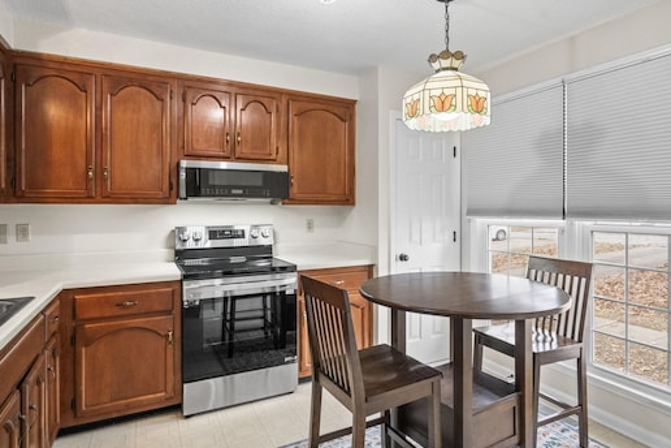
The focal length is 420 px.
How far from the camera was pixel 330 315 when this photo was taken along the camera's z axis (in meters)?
1.73

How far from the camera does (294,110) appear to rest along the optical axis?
10.9ft

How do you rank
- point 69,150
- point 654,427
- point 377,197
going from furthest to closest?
point 377,197 → point 69,150 → point 654,427

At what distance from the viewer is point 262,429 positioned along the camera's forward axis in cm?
255

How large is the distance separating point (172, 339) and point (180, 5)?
76.2 inches

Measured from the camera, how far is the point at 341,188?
3.52 m

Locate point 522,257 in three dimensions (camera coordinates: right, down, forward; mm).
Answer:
(1410, 250, 3140)

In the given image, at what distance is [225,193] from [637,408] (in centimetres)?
287

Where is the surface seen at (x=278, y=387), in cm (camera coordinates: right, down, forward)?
(-38, 111, 294)

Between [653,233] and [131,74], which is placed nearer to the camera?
[653,233]

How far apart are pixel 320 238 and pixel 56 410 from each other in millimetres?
2159

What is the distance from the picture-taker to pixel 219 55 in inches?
121

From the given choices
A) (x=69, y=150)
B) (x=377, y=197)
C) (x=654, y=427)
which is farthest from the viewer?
(x=377, y=197)

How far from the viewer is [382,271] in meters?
3.29

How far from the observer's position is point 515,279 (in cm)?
232

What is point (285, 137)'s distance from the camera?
3.29m

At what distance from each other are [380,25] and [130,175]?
6.15ft

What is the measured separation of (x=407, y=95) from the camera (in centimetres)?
196

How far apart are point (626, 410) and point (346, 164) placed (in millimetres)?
2499

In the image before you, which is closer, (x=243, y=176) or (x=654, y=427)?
(x=654, y=427)

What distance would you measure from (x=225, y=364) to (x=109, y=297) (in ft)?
2.66

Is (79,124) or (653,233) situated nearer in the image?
(653,233)

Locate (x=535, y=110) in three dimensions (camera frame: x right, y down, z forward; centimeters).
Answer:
(140, -80, 288)
